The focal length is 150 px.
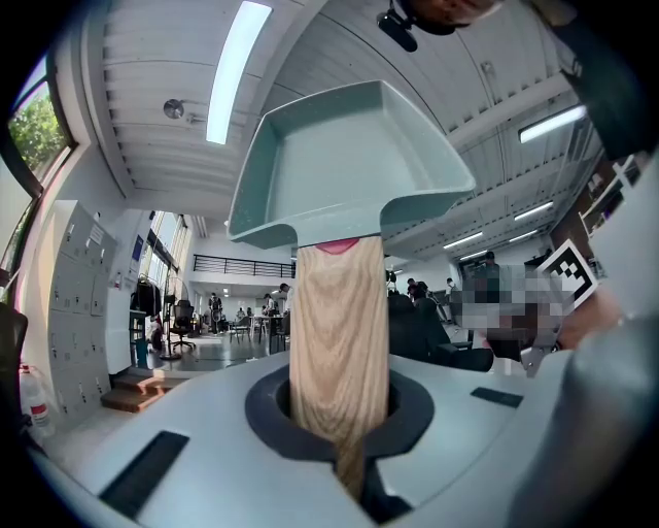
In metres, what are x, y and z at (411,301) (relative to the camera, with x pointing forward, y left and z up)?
(1.352, -0.745, -0.341)

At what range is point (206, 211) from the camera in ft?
6.638

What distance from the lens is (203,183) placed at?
69.68 inches

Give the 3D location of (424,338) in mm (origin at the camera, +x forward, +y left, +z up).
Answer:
(1211, -838, -663)

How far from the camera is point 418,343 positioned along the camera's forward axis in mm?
1187

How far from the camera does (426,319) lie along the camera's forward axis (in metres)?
1.352

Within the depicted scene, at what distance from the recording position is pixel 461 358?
109.0 centimetres

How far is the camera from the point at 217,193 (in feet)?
6.711

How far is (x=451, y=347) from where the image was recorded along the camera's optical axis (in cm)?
86.5

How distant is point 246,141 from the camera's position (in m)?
1.218

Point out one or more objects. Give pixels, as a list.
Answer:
- wooden handle (340,341)
